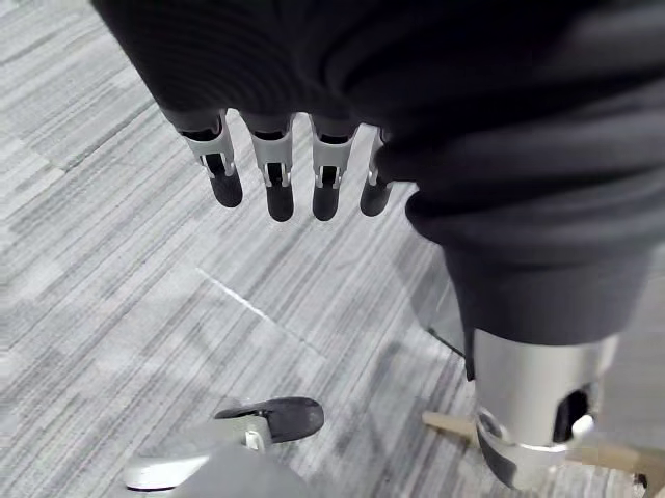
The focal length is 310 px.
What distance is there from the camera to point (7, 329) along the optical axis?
1.688 feet

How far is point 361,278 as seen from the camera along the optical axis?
0.67 metres

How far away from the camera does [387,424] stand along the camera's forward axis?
0.58m

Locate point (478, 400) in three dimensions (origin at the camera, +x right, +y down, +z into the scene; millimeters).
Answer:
(42, 43, 97)

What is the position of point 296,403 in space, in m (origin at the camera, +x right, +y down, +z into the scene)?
(-0.077, 0.252, 0.551)

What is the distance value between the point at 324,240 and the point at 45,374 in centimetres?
53.2

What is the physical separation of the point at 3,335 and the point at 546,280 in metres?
0.76

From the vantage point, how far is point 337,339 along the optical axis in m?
0.62

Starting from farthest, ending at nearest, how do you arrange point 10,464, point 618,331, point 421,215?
1. point 10,464
2. point 618,331
3. point 421,215

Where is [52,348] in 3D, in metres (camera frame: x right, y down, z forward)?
(-0.479, 0.147, 0.520)

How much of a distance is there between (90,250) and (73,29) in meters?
0.60

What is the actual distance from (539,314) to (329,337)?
559 millimetres

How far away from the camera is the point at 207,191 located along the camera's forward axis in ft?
2.21

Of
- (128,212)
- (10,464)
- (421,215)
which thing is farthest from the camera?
(128,212)

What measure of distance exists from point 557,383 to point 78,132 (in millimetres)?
889

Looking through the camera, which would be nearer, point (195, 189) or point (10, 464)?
point (10, 464)

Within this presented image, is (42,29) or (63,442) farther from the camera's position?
(42,29)

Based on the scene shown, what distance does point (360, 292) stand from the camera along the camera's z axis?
0.66 metres

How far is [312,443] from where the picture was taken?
545 millimetres

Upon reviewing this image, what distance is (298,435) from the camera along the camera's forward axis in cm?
53.4

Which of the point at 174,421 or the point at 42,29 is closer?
the point at 174,421

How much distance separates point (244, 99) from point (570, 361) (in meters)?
0.11

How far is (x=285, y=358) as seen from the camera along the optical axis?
58.6 centimetres
